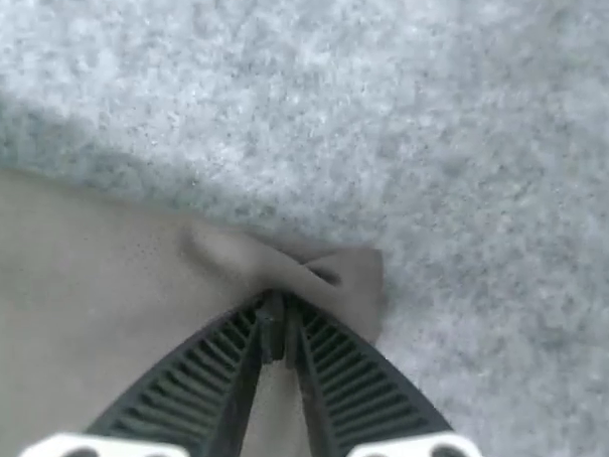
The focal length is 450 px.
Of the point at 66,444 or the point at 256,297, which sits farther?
the point at 256,297

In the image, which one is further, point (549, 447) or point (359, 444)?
point (549, 447)

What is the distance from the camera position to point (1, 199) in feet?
0.40

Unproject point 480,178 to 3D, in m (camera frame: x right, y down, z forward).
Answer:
(0.048, -0.014, 0.122)

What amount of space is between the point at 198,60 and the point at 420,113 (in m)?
0.06

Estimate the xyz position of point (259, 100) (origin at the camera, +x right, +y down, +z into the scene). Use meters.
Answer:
(-0.012, -0.034, 0.120)

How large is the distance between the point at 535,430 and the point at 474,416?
0.74 inches

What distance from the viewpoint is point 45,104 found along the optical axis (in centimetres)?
12.2

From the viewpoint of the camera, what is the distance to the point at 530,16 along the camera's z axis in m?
0.12

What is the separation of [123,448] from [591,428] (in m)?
0.13

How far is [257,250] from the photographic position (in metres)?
0.12

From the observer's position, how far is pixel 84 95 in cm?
12.1

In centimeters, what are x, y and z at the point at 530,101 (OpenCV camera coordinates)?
(5.9, -3.3, 11.8)

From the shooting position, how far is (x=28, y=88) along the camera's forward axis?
12.1 cm

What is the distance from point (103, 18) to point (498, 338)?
0.451ft

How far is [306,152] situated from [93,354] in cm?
8.3

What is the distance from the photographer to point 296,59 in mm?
118

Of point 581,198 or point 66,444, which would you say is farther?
point 581,198

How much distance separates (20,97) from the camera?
12.2cm

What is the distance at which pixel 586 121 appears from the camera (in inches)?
4.68
